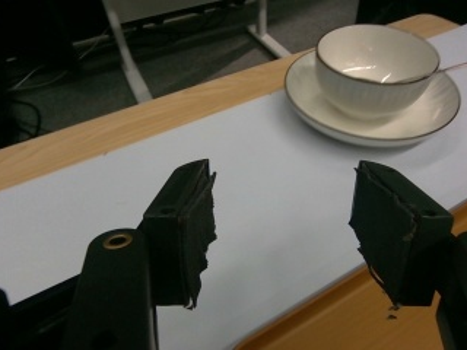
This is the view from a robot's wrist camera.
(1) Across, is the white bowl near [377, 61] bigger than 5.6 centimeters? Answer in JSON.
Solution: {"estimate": true}
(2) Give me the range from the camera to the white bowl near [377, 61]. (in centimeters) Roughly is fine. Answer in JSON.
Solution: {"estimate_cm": 35}
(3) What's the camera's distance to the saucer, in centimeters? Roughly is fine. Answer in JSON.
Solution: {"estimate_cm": 32}
